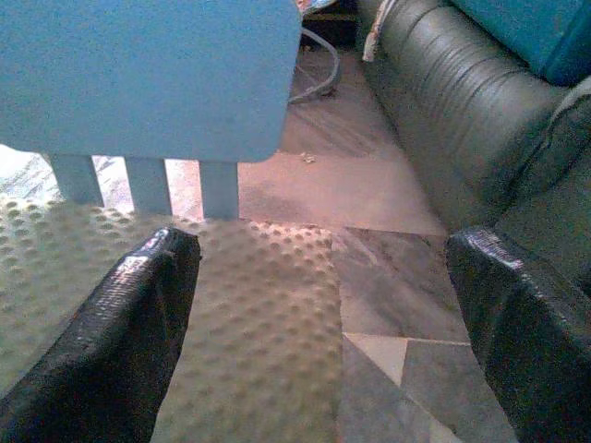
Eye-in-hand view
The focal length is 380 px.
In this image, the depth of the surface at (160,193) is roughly 48 cm.
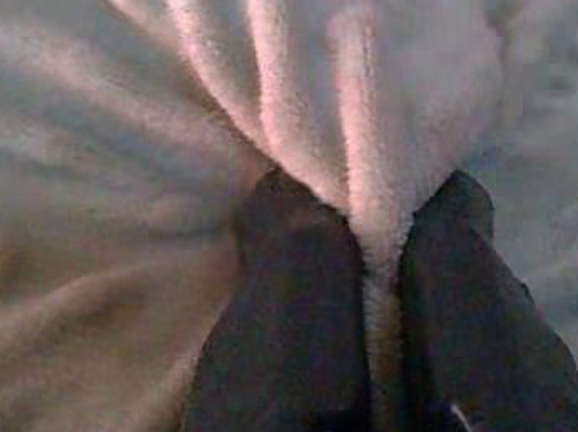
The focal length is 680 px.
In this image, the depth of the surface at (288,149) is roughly 8 cm.
